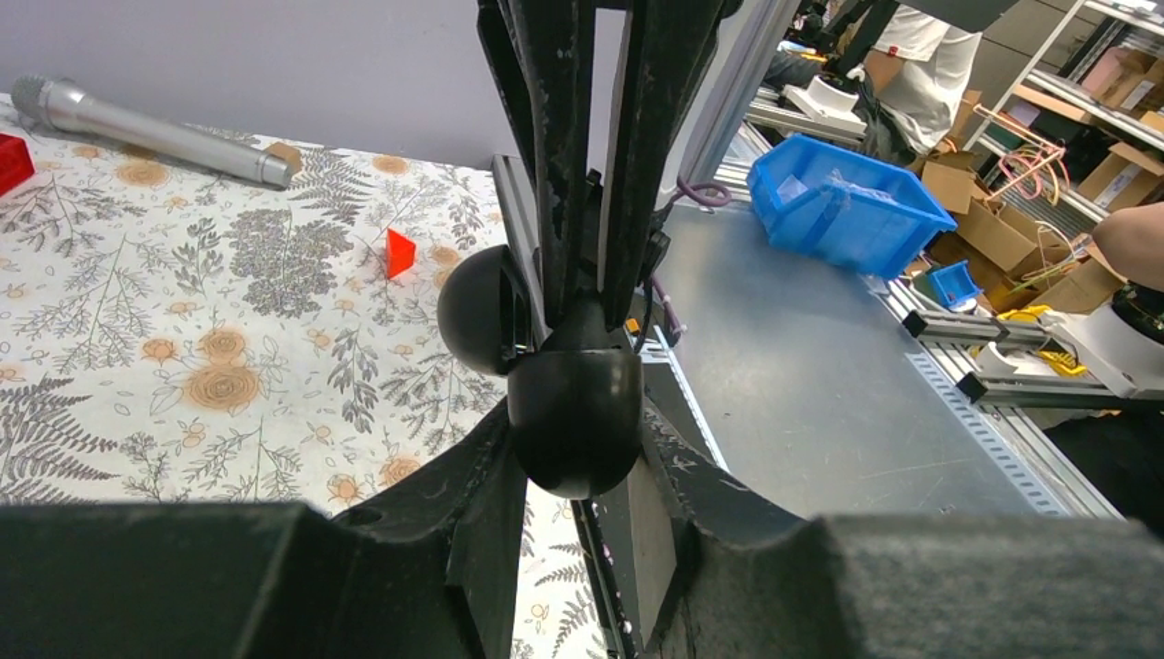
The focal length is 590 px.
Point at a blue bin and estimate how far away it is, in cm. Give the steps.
Position in the image: (846, 209)
Opposite edges: (749, 177), (931, 239)
Size in pixels = √((931 - 749)² + (239 - 177)²) = 192 px
Actual size ≈ 26.1 cm
Distance from the camera = focal length × actual size / size in pixels = 590 × 26.1 / 192 = 80.2 cm
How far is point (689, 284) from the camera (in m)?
0.685
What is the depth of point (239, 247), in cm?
51.1
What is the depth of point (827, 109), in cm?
132.5
